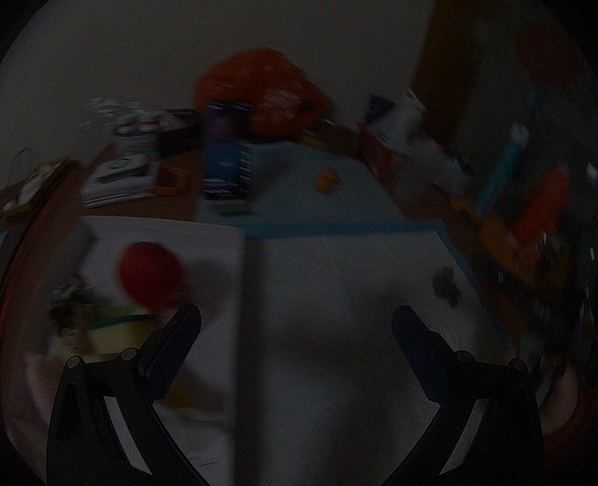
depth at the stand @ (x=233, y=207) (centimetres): 33.9
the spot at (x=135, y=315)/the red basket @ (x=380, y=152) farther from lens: red basket @ (x=380, y=152)
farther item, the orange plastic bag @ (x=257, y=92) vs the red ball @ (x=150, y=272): orange plastic bag
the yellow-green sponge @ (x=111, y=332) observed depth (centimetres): 13.3
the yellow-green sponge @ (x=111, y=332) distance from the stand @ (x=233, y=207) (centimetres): 24.9
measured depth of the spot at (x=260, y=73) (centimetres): 39.6
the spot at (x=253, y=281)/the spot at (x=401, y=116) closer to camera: spot at (x=253, y=281)
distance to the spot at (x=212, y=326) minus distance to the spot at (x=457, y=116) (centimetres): -48.5
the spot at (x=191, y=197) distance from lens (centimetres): 35.7
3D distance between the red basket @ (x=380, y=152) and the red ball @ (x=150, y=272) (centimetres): 52.8
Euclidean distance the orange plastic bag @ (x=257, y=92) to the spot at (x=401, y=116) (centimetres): 36.8
